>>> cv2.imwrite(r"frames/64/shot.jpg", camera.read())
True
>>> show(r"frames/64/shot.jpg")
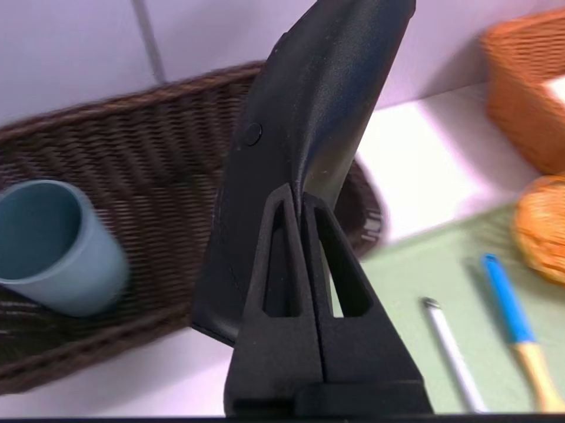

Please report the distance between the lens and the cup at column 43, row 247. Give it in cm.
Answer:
27.7 centimetres.
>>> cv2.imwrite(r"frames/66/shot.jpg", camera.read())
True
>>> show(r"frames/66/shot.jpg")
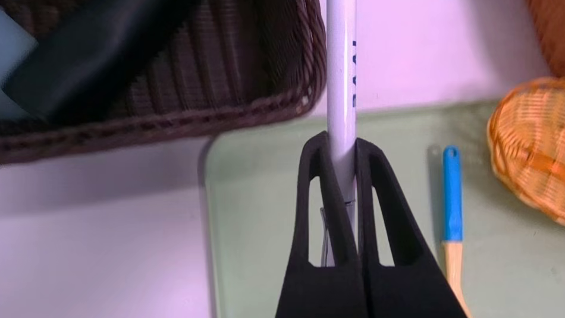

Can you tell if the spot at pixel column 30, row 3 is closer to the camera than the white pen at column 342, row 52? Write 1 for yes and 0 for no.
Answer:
0
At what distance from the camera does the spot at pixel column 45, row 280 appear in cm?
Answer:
30.8 centimetres.
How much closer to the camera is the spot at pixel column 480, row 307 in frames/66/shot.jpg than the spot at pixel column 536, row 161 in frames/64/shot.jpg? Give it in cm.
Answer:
12.3 centimetres.
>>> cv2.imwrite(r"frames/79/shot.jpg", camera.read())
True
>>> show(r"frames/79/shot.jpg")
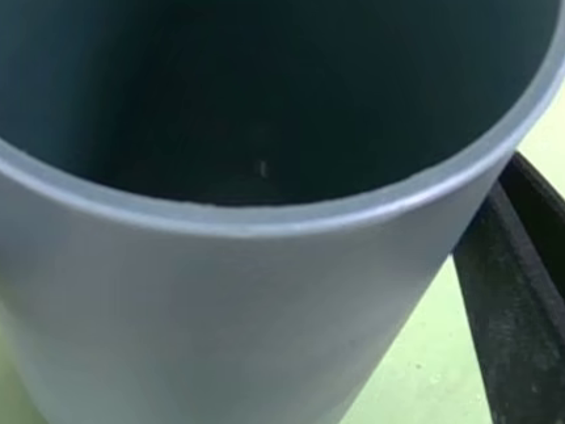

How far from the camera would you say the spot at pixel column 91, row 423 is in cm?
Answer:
12.0 centimetres.
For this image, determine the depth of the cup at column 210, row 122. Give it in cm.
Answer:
16.0 centimetres.
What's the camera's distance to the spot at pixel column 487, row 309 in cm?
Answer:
11.1 centimetres.
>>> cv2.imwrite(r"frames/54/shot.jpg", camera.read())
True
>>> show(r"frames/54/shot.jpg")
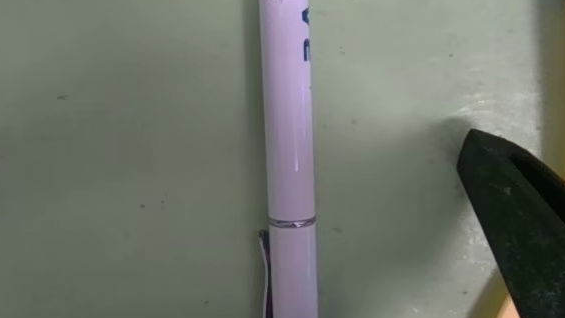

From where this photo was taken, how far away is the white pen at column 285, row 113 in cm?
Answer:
12.7 centimetres.
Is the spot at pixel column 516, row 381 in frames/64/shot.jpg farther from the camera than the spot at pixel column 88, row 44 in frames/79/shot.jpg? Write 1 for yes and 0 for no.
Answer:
1
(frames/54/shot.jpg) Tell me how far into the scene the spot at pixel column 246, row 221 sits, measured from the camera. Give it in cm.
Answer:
13.4 centimetres.
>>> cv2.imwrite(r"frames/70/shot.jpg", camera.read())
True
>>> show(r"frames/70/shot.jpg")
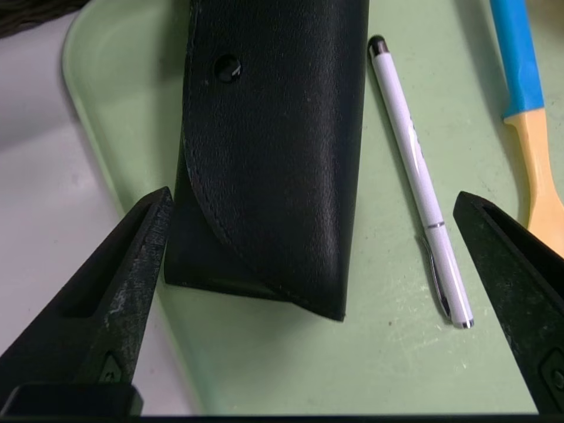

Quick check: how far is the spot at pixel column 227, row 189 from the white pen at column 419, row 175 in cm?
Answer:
9.2 centimetres.
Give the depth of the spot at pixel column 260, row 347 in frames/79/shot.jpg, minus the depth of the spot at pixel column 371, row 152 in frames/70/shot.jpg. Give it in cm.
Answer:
-8.9 centimetres.
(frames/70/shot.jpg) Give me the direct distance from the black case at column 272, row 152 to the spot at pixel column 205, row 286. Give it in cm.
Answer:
6.2 centimetres.
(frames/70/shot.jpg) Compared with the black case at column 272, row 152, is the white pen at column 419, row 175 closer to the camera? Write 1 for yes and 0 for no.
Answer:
0
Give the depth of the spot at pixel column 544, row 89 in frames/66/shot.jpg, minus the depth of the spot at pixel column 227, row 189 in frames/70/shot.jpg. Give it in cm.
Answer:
18.5 centimetres.
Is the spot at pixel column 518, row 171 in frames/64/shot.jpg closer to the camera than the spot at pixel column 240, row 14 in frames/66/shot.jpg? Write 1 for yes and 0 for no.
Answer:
0
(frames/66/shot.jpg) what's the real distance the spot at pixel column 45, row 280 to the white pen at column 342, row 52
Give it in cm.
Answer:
30.4 centimetres.
